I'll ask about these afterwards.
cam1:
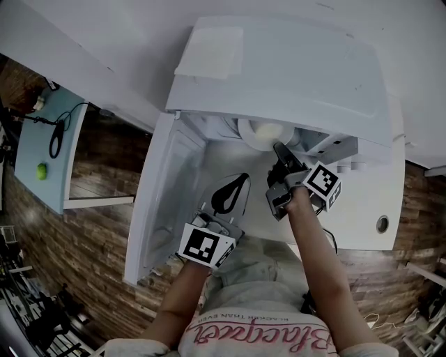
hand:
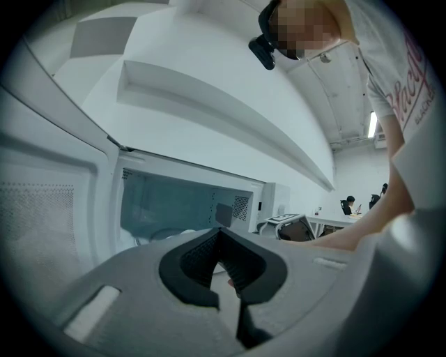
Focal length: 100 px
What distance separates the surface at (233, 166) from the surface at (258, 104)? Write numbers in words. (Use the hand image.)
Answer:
forty-five centimetres
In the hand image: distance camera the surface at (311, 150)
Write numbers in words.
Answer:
one hundred ten centimetres
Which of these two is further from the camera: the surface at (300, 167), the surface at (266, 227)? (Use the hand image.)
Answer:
the surface at (300, 167)
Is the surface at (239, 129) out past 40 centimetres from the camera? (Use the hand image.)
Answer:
yes
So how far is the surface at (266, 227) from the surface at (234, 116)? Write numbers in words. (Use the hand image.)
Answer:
seventy-one centimetres
